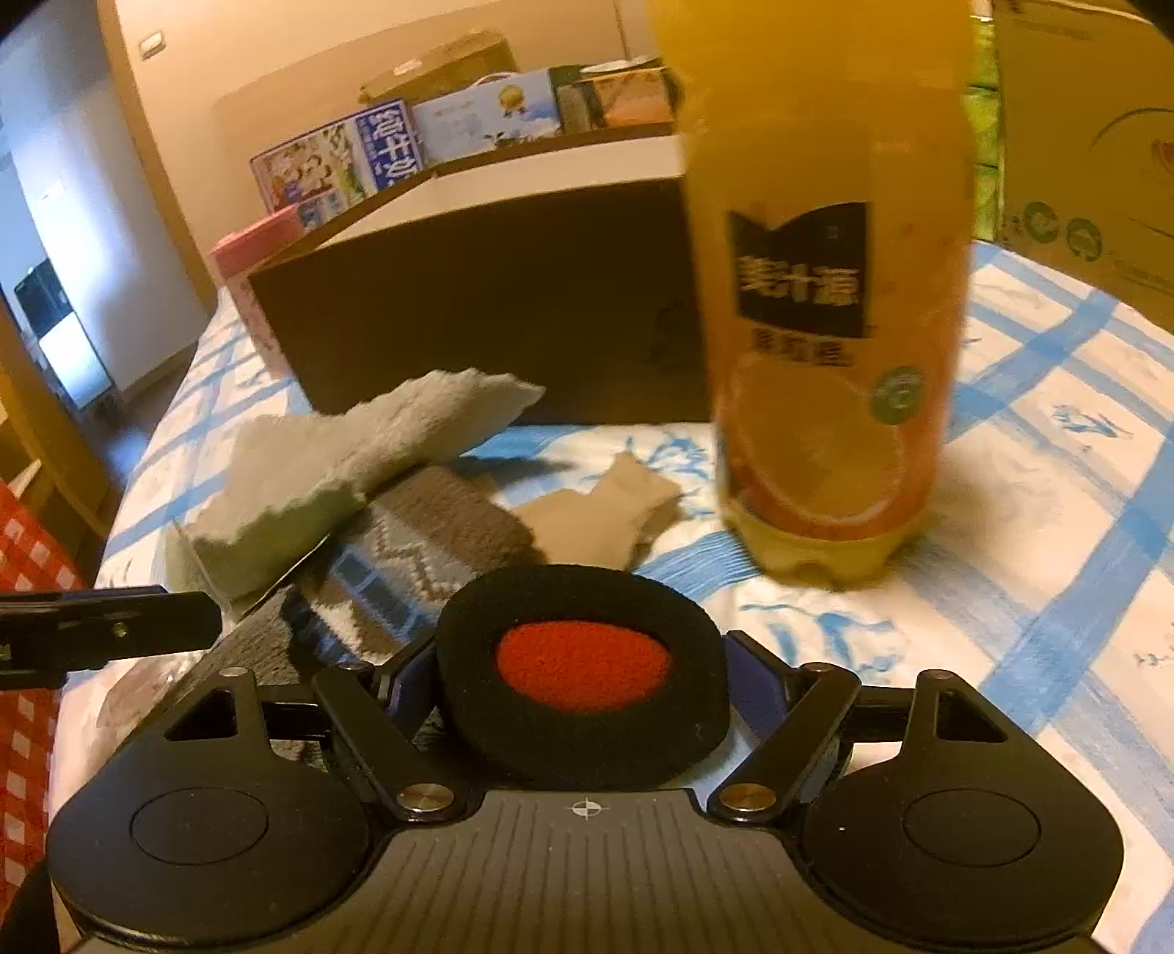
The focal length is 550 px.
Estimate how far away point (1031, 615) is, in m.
0.148
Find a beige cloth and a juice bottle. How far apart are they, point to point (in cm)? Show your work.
Beige cloth: at (601, 528), depth ≈ 20.4 cm
Juice bottle: at (829, 180), depth ≈ 9.6 cm
Difference in the image plane ≈ 9.3 cm
Depth difference = 20.4 − 9.6 = 10.8 cm
Distance = √(difference in the image plane² + depth difference²) = √(9.3² + 10.8²) = 14.3 cm
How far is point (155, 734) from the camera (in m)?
0.061
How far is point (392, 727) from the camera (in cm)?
8.0
